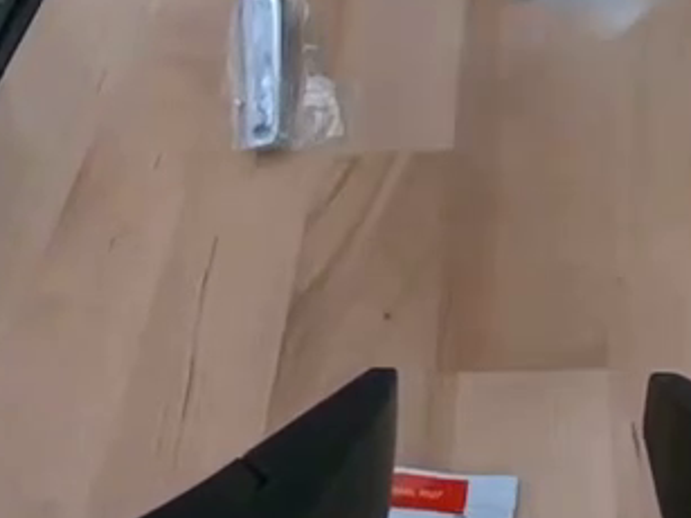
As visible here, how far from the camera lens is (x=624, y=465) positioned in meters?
0.17

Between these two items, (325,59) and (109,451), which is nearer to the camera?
(109,451)

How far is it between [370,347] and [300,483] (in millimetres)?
135

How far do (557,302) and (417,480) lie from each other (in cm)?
6.1

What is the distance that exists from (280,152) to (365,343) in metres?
0.08

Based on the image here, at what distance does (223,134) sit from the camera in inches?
10.65

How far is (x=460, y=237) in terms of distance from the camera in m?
0.22

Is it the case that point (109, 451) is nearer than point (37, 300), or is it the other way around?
point (109, 451)

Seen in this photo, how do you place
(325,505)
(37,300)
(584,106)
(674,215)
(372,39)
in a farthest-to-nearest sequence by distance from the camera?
1. (372,39)
2. (37,300)
3. (584,106)
4. (674,215)
5. (325,505)

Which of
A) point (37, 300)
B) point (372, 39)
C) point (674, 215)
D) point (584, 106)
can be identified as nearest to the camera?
point (674, 215)

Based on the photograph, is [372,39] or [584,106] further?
[372,39]

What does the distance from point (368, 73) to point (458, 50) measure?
0.109 feet

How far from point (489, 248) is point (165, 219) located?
111mm

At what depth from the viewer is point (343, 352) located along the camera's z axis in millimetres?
207

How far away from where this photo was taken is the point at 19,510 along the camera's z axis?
0.21 meters

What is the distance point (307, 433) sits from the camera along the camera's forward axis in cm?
8.3

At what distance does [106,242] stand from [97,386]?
2.09 inches

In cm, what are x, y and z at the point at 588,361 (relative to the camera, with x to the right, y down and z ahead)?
(6.3, 2.7, 18.3)

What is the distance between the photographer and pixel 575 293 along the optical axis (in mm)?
194

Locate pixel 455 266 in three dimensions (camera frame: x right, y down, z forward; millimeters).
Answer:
(33, 2, 211)

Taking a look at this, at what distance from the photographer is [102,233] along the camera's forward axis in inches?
10.29

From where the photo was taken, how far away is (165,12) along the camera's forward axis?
32.2 cm

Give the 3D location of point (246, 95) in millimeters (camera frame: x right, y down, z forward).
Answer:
(-33, -57, 267)
